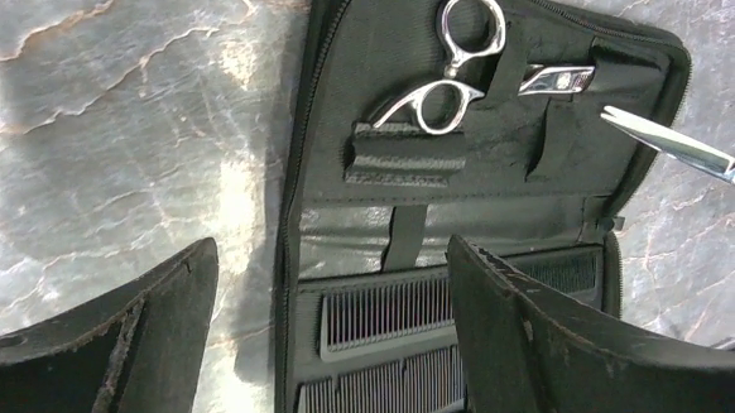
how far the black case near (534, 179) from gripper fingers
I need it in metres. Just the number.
0.142
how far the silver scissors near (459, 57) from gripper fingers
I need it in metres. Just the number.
0.093
